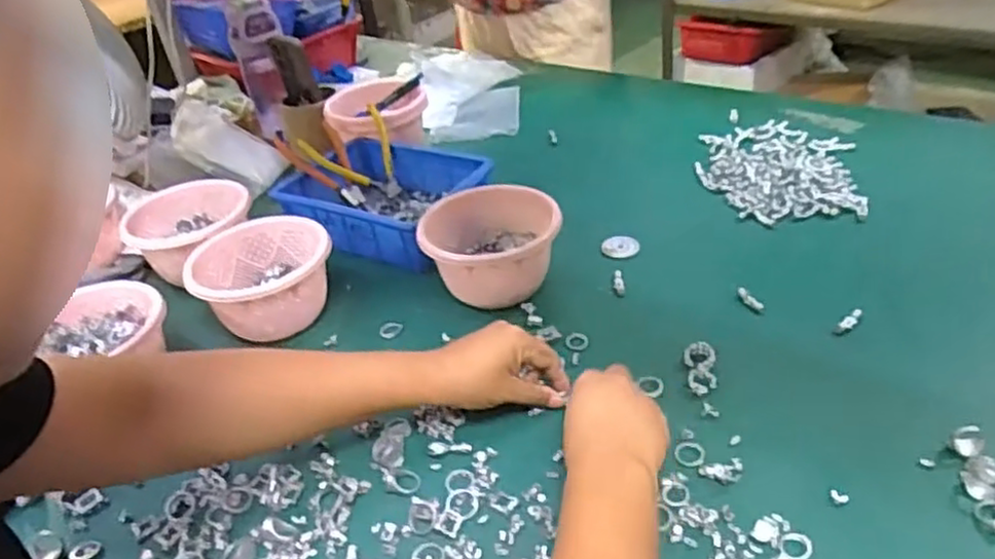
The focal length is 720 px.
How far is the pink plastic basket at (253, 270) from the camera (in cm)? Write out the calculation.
Endpoints: (182, 280), (328, 280)
Actual span ≈ 16.0 cm
Span in the image = 328 − 182 = 146 px
Distance = focal length × actual span / span in the image = 720 × 16.0 / 146 = 78.9 cm
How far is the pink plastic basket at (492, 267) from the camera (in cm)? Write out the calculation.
Endpoints: (416, 228), (561, 228)
Actual span ≈ 15.9 cm
Span in the image = 561 − 416 = 145 px
Distance = focal length × actual span / span in the image = 720 × 15.9 / 145 = 79.0 cm
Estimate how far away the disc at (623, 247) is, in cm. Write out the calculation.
Endpoints: (600, 247), (640, 247)
Actual span ≈ 4.7 cm
Span in the image = 640 − 600 = 40 px
Distance = focal length × actual span / span in the image = 720 × 4.7 / 40 = 84.6 cm
